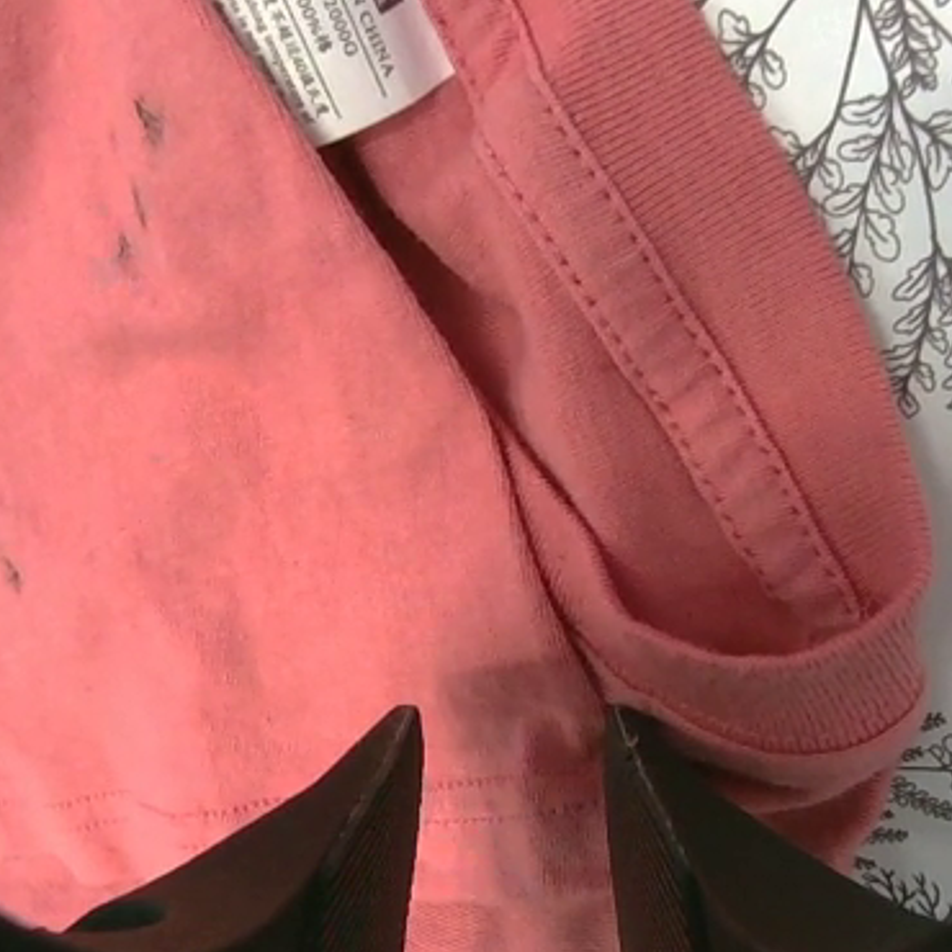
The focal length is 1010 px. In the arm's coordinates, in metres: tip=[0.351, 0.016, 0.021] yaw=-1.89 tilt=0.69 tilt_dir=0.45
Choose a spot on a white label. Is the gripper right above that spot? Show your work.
White label: at (346, 39)
Going straight down, the gripper lands at: (517, 722)
Offset right in the image: about -0.016 m
Offset up in the image: about 0.090 m
Image right, in the arm's axes = (cos(yaw), sin(yaw)) = (cos(-1.89), sin(-1.89)) = (-0.314, -0.949)
Image up, in the arm's axes = (-sin(yaw), cos(yaw)) = (0.949, -0.314)
Move = offset right * image right + offset up * image up = -0.016 * (-0.314, -0.949) + 0.090 * (0.949, -0.314) = (0.090, -0.013) m
New position = tip + move = (0.351, 0.016) + (0.090, -0.013) = (0.441, 0.003) m
Distance to move = sqrt(0.090^2 + (-0.013)^2) = 0.091 m
Lined up (within 0.02 m)? 0.091 >= 0.02, so no
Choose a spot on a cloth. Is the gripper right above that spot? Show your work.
Cloth: at (150, 443)
Going straight down, the gripper lands at: (517, 722)
Offset right in the image: about -0.068 m
Offset up in the image: about 0.034 m
Image right, in the arm's axes = (cos(yaw), sin(yaw)) = (cos(-1.89), sin(-1.89)) = (-0.314, -0.949)
Image up, in the arm's axes = (-sin(yaw), cos(yaw)) = (0.949, -0.314)
Move = offset right * image right + offset up * image up = -0.068 * (-0.314, -0.949) + 0.034 * (0.949, -0.314) = (0.054, 0.054) m
New position = tip + move = (0.351, 0.016) + (0.054, 0.054) = (0.405, 0.070) m
Distance to move = sqrt(0.054^2 + 0.054^2) = 0.076 m
Lined up (within 0.02 m)? 0.076 >= 0.02, so no
